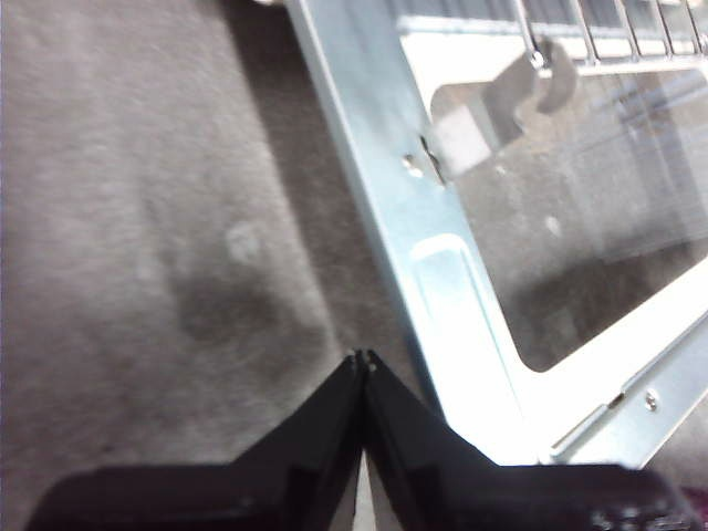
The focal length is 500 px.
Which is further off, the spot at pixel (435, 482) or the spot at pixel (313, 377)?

the spot at pixel (313, 377)

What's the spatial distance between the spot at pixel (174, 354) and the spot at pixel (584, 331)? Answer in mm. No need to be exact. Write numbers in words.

one hundred eighty-three millimetres

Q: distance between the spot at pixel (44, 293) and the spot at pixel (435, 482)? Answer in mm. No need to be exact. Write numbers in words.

one hundred five millimetres

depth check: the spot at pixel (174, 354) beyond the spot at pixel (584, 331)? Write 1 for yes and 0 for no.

0

